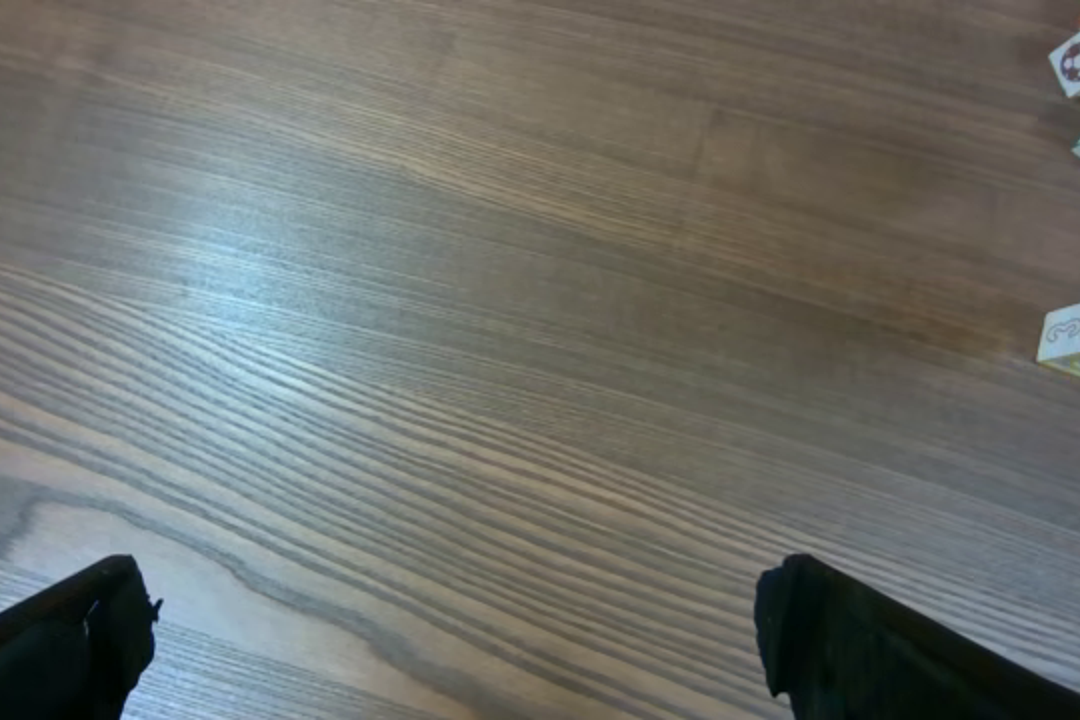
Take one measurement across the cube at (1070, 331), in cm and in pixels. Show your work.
Actual size ~ 3.6 cm
Opposite edges: (1070, 307), (1070, 373)
Apparent size = 373 - 307 = 66 px
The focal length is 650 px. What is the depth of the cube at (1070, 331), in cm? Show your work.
Distance = focal length * actual size / apparent size = 650 * 3.6 / 66 = 35.5 cm
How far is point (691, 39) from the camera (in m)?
0.398
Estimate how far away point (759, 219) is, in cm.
37.3
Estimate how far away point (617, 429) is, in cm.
34.9
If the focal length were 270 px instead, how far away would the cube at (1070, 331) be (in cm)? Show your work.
Distance = focal length * actual size / apparent size = 270 * 3.6 / 66 = 14.7 cm
